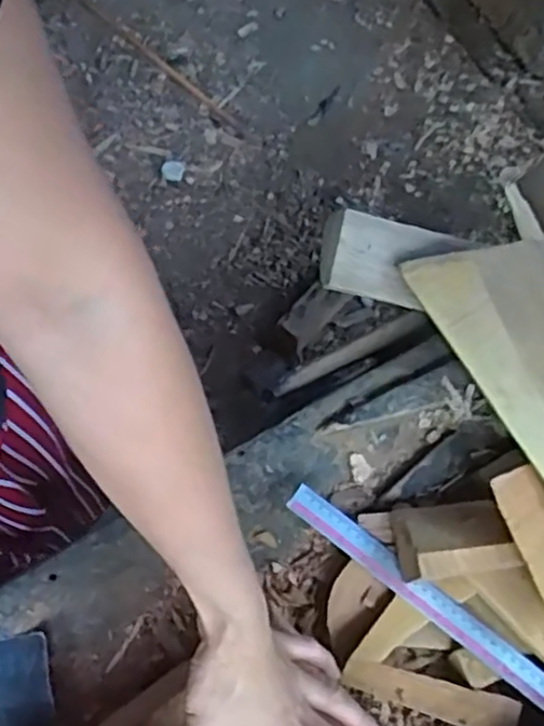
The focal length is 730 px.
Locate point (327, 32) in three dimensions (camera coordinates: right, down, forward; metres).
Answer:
(0.108, -0.691, 1.586)

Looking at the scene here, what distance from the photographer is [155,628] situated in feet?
2.054

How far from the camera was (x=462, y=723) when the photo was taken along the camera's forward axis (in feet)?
1.966

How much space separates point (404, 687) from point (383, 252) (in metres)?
0.395

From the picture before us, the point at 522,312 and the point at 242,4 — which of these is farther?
the point at 242,4

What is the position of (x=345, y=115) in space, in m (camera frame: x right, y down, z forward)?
(0.142, -0.499, 1.528)

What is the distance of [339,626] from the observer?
0.618 meters

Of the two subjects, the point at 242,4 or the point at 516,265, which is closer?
the point at 516,265

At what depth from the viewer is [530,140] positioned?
1.541 m

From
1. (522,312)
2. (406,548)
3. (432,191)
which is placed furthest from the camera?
(432,191)

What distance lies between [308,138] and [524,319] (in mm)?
974

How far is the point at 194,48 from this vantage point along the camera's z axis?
1603 millimetres

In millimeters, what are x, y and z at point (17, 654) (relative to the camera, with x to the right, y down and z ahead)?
(-222, 253, 602)

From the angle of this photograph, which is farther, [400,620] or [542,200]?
[542,200]

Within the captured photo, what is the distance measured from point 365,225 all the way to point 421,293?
9.0cm

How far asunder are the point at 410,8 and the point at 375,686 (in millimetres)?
1464

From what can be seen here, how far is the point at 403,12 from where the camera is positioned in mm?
1625

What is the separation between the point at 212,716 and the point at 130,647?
0.239 metres

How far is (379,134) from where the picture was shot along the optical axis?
5.097 ft

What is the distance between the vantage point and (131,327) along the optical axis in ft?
0.869

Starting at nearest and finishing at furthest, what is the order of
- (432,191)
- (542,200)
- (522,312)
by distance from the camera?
1. (522,312)
2. (542,200)
3. (432,191)

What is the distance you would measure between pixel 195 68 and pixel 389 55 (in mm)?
406

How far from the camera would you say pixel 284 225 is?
1487 millimetres
